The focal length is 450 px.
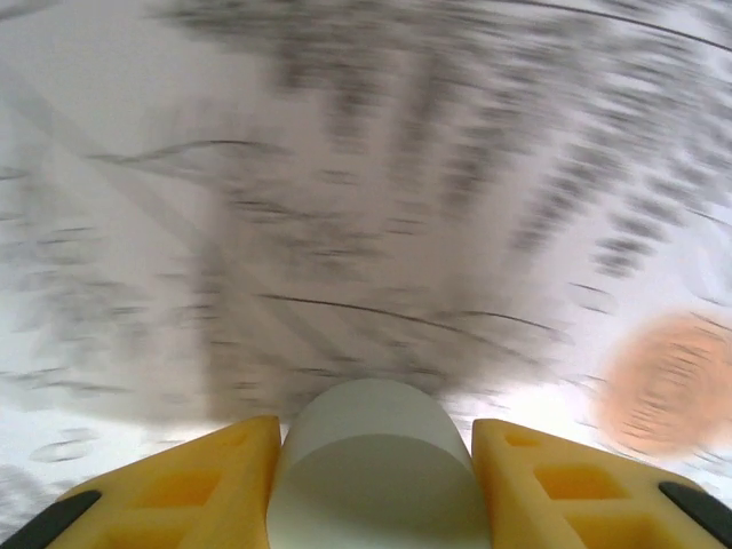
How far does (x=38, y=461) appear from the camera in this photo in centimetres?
9.9

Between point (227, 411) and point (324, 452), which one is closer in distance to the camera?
point (324, 452)

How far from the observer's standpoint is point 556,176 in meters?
0.092

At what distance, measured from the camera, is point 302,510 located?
0.238 feet

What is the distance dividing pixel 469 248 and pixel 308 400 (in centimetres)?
4.9

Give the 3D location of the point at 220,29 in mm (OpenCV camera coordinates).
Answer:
(-26, -43, 78)

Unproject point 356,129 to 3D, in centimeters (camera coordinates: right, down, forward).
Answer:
(-0.3, -2.8, 8.5)

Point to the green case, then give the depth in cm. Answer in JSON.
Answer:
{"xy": [372, 480], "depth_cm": 7.1}

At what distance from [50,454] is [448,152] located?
0.109 m

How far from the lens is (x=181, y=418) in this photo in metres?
0.099

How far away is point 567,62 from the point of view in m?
0.086

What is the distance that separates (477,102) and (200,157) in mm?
54

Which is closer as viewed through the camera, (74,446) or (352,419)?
(352,419)

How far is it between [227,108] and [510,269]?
0.066 metres

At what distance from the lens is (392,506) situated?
7.2cm

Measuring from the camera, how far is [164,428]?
0.099 metres

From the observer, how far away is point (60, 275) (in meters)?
0.087
